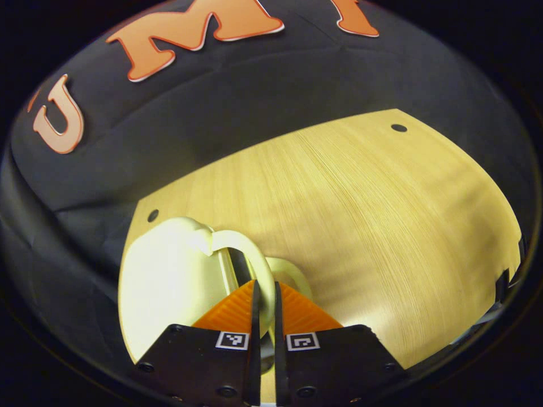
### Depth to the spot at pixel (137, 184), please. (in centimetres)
52.6

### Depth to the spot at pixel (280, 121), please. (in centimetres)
48.1

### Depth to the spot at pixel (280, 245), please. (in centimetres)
32.8

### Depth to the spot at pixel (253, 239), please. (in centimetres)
35.6

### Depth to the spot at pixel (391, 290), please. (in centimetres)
20.7

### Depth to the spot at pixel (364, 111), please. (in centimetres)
48.9

